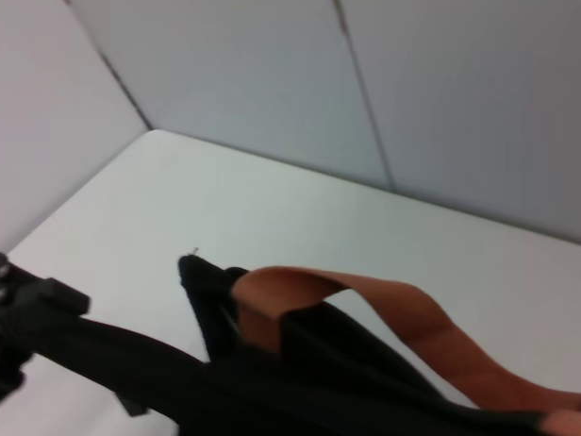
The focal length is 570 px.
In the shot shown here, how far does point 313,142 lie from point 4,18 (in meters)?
0.367

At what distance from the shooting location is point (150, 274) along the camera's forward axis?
571 mm

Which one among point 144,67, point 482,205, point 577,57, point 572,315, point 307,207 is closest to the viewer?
point 577,57

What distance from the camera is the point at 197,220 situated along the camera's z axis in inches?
23.81

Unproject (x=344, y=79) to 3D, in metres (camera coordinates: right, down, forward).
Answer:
(0.043, -0.110, 0.453)

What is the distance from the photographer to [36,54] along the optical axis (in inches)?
25.98

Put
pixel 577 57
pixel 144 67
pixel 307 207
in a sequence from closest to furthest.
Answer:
pixel 577 57 → pixel 307 207 → pixel 144 67

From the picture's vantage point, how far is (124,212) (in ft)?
2.165

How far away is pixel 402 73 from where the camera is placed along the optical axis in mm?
406

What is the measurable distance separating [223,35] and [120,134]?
308mm

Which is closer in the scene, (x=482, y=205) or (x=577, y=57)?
(x=577, y=57)

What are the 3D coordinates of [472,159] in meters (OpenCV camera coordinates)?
(0.137, -0.045, 0.432)

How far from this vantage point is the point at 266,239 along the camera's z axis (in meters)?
0.547

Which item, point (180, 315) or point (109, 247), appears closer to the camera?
point (180, 315)

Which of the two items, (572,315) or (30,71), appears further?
(30,71)

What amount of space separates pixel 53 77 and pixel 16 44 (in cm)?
5.4

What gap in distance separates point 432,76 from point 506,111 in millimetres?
54

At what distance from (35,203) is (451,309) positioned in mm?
526

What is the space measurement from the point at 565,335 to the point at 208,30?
383 millimetres

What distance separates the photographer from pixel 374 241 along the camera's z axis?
0.498m

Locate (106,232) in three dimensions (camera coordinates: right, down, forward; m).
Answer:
(-0.206, 0.016, 0.645)

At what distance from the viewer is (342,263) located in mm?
493

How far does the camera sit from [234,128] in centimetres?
63.7
